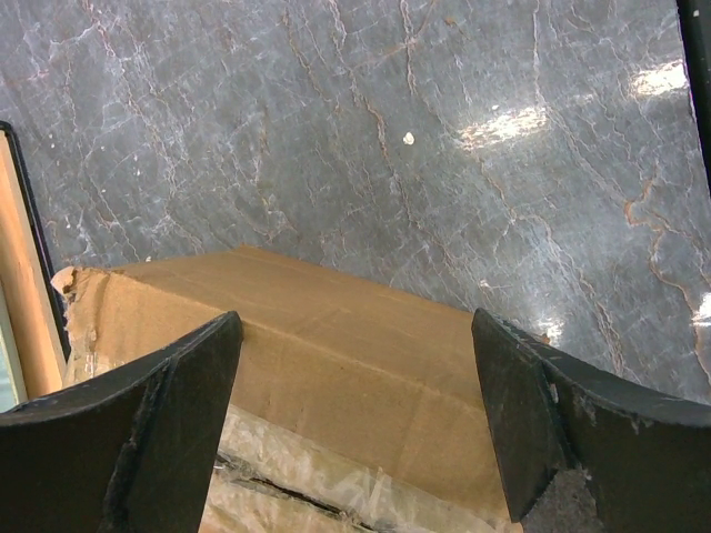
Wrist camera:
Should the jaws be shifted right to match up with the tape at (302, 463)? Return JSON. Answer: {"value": false}
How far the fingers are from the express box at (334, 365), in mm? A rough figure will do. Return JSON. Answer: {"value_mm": 16}
